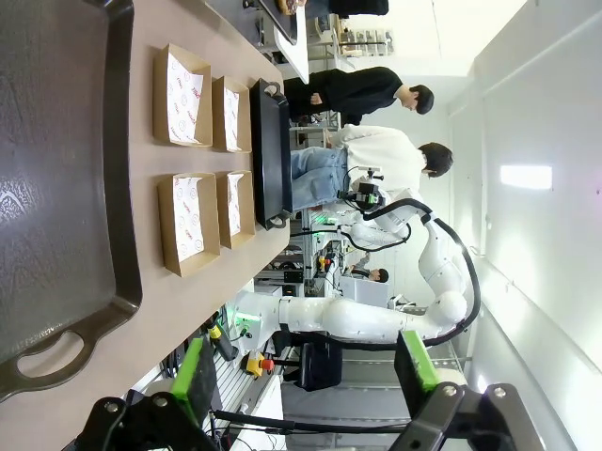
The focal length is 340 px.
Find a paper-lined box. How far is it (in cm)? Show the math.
Location: (186, 194)
Endpoints: (186, 174), (192, 272)
Apparent size = √((192 − 186)² + (272 − 174)²) = 98 px
Physical size ≈ 15.3 cm
Distance = focal length × physical size / apparent size = 340 × 15.3 / 98 = 53.1 cm
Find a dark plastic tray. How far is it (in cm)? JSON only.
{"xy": [70, 272], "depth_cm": 28.4}
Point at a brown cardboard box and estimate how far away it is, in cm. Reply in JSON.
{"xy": [191, 61], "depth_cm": 48.2}
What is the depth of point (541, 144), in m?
2.536
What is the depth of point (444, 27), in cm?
373.5
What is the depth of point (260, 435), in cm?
109.3
